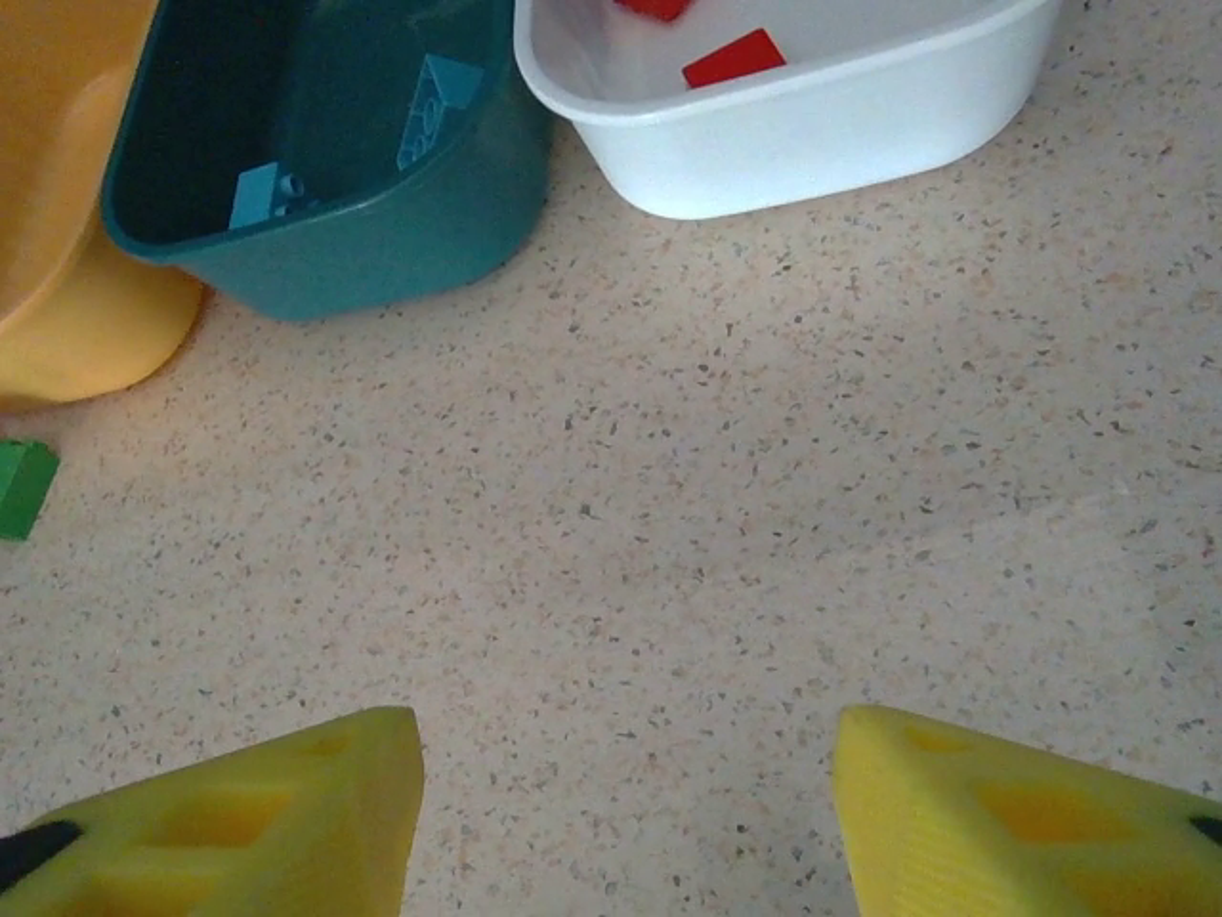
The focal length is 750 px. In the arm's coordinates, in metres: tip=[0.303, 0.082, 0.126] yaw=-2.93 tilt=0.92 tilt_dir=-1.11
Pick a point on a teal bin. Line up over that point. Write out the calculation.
Teal bin: pixel (346, 251)
Where the gripper would land: (765, 773)
Error right in the picture: about -0.114 m
Error up in the picture: about 0.160 m
Picture right, in the arm's axes = (cos(yaw), sin(yaw)) = (cos(-2.93), sin(-2.93)) = (-0.978, -0.210)
Picture up, in the arm's axes = (-sin(yaw), cos(yaw)) = (0.210, -0.978)
Move = error right * picture right + error up * picture up = -0.114 * (-0.978, -0.210) + 0.160 * (0.210, -0.978) = (0.145, -0.133) m
New position = tip + move = (0.303, 0.082) + (0.145, -0.133) = (0.448, -0.051) m
Distance to move = sqrt(0.145^2 + (-0.133)^2) = 0.197 m
Lined up already (within 0.02 m)? 0.197 >= 0.02, so no
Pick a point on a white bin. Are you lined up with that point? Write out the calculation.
White bin: pixel (802, 134)
Where the gripper would land: (765, 773)
Error right in the picture: about 0.033 m
Error up in the picture: about 0.165 m
Picture right, in the arm's axes = (cos(yaw), sin(yaw)) = (cos(-2.93), sin(-2.93)) = (-0.978, -0.210)
Picture up, in the arm's axes = (-sin(yaw), cos(yaw)) = (0.210, -0.978)
Move = error right * picture right + error up * picture up = 0.033 * (-0.978, -0.210) + 0.165 * (0.210, -0.978) = (0.002, -0.168) m
New position = tip + move = (0.303, 0.082) + (0.002, -0.168) = (0.305, -0.086) m
Distance to move = sqrt(0.002^2 + (-0.168)^2) = 0.168 m
Lined up (within 0.02 m)? 0.168 >= 0.02, so no
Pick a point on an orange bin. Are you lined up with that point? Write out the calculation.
Orange bin: pixel (58, 287)
Where the gripper would land: (765, 773)
Error right in the picture: about -0.227 m
Error up in the picture: about 0.163 m
Picture right, in the arm's axes = (cos(yaw), sin(yaw)) = (cos(-2.93), sin(-2.93)) = (-0.978, -0.210)
Picture up, in the arm's axes = (-sin(yaw), cos(yaw)) = (0.210, -0.978)
Move = error right * picture right + error up * picture up = -0.227 * (-0.978, -0.210) + 0.163 * (0.210, -0.978) = (0.256, -0.112) m
New position = tip + move = (0.303, 0.082) + (0.256, -0.112) = (0.559, -0.030) m
Distance to move = sqrt(0.256^2 + (-0.112)^2) = 0.279 m
Lined up (within 0.02 m)? 0.279 >= 0.02, so no
